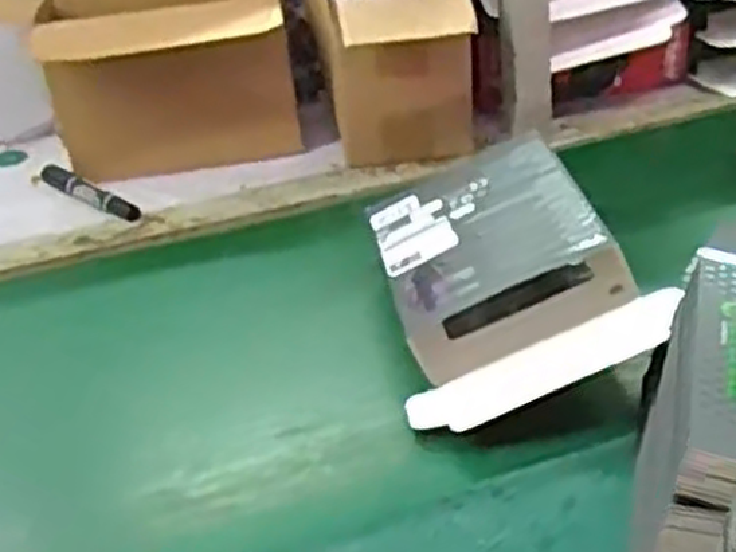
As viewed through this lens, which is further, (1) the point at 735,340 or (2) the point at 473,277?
(2) the point at 473,277

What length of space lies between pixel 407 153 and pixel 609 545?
0.54 metres

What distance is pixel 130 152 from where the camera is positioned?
1.05 meters

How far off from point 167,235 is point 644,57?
0.54m

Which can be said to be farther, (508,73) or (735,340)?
(508,73)

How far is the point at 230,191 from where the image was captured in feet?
3.42

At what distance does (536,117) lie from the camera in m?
1.04

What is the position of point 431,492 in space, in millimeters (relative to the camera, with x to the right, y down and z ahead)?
(41, 136, 669)

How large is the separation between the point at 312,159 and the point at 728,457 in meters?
0.65

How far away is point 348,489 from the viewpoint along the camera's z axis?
67.9 centimetres

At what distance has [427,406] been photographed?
72.5cm

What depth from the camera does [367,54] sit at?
99.0 centimetres

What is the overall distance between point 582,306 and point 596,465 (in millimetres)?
139

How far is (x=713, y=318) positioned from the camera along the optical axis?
612 mm

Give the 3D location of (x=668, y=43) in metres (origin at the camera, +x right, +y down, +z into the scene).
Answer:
(0.330, -0.256, 1.136)

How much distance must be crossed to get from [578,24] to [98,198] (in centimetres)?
50.4

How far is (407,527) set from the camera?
648 millimetres

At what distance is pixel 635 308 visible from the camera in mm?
750

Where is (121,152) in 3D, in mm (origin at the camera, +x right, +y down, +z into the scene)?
(-237, -120, 1053)

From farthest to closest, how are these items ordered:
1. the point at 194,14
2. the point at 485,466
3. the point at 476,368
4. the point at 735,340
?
the point at 194,14 → the point at 476,368 → the point at 485,466 → the point at 735,340

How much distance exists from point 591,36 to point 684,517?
665 millimetres

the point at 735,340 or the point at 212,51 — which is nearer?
the point at 735,340

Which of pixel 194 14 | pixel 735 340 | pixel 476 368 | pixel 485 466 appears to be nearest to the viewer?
pixel 735 340
